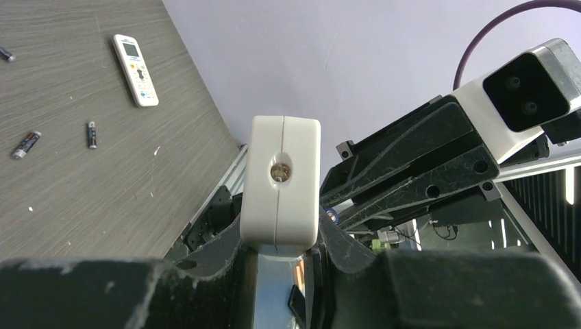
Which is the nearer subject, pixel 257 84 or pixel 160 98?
pixel 160 98

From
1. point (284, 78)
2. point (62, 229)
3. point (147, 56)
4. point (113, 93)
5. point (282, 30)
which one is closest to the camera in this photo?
point (62, 229)

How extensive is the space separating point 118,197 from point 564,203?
405.0cm

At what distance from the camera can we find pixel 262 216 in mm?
77

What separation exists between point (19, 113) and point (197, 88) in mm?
416

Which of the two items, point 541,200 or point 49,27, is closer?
point 49,27

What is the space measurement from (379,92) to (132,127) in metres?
0.578

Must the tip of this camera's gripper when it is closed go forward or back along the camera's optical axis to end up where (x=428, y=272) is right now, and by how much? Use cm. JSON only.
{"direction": "back", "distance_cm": 11.0}

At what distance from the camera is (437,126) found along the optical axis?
19.0 centimetres

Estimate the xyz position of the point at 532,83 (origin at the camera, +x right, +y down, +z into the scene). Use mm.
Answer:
(142, -48, 171)

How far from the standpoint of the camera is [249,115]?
851mm

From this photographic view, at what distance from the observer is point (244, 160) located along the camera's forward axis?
2.901 feet

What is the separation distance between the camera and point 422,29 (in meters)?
0.680

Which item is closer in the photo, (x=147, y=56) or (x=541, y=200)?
(x=147, y=56)

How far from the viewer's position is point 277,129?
8.1cm

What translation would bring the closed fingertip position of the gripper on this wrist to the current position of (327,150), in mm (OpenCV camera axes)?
(111, -61, 712)

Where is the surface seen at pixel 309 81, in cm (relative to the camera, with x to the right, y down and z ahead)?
(4.9, -21.9, 77.9)

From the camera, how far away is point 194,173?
658mm

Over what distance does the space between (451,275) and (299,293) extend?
3.269 ft

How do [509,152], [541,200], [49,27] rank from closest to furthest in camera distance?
[509,152] < [49,27] < [541,200]

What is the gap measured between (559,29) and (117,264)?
0.904 meters

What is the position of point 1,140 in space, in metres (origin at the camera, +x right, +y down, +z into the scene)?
(-0.341, -0.029, 0.345)

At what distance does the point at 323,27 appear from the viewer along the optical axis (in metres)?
0.712

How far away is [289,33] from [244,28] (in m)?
0.116

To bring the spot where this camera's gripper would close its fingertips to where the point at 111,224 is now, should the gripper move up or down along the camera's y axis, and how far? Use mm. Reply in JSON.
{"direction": "down", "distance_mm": 72}

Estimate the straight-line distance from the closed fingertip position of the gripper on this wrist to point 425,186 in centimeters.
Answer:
9.6

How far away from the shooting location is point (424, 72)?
2.368 ft
